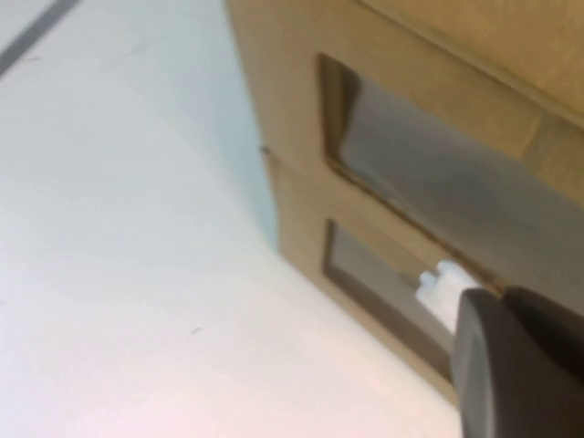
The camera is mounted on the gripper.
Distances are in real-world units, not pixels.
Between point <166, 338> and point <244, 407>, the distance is 83 mm.
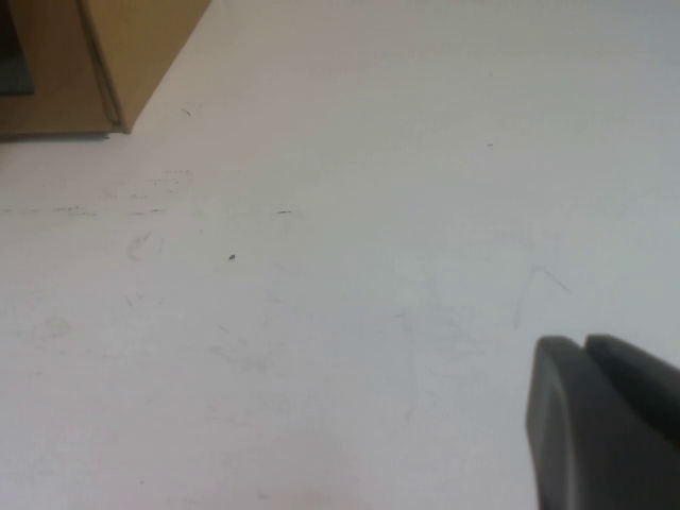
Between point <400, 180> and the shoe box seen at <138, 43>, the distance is 229 mm.
